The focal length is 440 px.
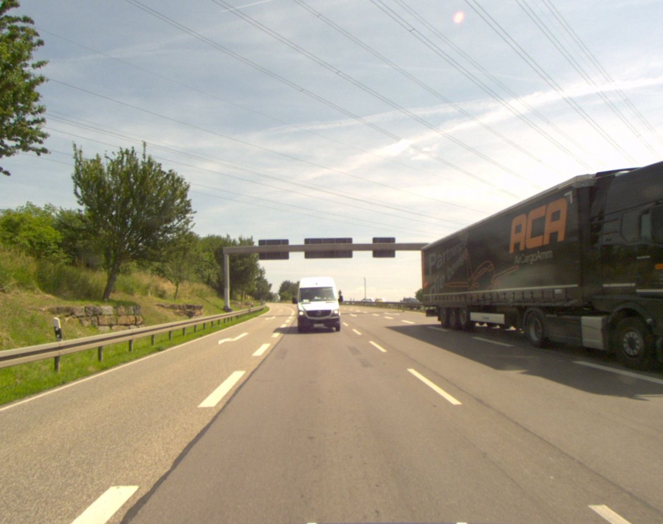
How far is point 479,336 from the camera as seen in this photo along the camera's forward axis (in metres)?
16.4

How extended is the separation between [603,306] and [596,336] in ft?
2.16

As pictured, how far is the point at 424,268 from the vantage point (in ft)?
75.9

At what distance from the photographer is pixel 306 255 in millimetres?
43586

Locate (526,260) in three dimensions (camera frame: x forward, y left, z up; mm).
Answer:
(12167, -5178, -4)

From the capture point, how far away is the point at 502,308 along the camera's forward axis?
1389 cm

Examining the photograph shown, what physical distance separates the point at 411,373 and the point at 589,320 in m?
4.64

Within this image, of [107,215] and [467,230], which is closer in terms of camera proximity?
[467,230]

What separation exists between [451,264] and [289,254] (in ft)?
90.4

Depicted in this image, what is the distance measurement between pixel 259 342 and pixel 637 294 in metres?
12.1

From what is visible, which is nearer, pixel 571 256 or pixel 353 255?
pixel 571 256

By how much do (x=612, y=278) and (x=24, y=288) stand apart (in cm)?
1818

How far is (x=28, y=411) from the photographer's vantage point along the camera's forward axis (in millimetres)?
6836

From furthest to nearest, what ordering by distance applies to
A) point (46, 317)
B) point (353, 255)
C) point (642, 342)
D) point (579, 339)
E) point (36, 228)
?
point (353, 255), point (36, 228), point (46, 317), point (579, 339), point (642, 342)

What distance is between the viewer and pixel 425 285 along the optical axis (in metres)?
22.9

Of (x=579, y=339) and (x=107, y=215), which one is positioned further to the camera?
(x=107, y=215)

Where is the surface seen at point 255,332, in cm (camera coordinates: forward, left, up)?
(2190, 390, -358)

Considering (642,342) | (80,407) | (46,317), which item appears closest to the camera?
(80,407)

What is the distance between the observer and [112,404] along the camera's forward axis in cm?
716

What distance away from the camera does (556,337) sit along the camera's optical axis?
1085cm

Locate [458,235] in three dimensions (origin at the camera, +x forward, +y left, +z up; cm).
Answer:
(1785, -492, 99)

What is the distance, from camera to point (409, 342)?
1555cm

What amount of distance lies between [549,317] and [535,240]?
2.01 meters
